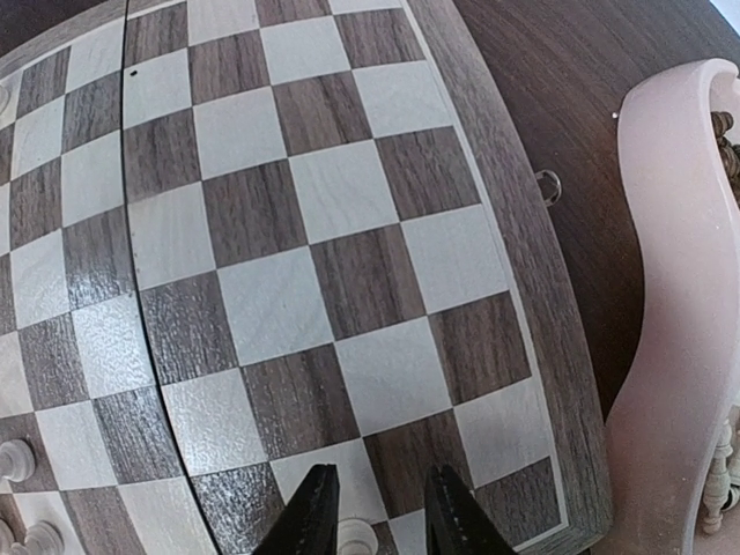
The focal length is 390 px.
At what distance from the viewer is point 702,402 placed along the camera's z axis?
0.361 ft

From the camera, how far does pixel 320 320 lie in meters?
0.117

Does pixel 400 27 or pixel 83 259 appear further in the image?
pixel 400 27

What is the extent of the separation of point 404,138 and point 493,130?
0.114 feet

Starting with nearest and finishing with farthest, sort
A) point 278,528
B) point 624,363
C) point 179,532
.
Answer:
point 278,528 → point 179,532 → point 624,363

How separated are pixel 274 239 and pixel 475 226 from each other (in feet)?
0.215

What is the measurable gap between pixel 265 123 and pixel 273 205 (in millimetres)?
30

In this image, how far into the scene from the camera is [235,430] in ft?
0.354

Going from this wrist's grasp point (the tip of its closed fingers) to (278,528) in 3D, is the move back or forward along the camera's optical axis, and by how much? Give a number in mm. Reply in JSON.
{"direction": "back", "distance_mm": 29}

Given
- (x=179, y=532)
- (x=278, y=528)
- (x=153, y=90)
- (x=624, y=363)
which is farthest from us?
(x=624, y=363)

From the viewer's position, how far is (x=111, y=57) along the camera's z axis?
0.121 m

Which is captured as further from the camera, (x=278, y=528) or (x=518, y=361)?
(x=518, y=361)

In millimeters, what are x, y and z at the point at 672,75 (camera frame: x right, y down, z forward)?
(158, -105, 148)

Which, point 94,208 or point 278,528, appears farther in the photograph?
point 94,208

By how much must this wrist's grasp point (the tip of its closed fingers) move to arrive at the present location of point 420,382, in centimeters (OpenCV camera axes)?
(1.2, -2.1, 2.5)

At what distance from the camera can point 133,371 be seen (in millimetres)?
106

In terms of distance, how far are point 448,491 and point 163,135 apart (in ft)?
0.456

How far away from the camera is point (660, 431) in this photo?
12.1 cm

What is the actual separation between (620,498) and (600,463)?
0.028 meters

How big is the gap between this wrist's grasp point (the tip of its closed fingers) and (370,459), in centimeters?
2.0

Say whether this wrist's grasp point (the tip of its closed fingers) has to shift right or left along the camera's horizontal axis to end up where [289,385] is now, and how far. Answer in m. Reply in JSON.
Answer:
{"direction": "left", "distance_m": 0.027}

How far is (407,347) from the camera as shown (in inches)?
4.67

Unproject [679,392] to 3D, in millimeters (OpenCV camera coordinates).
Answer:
(124, 48, 122)

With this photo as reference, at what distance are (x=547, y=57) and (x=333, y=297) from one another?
171 millimetres

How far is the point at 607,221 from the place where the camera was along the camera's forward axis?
0.534 feet

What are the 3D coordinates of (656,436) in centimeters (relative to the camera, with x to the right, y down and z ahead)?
(11.4, 6.6, 12.2)

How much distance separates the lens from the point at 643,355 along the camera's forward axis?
0.149 m
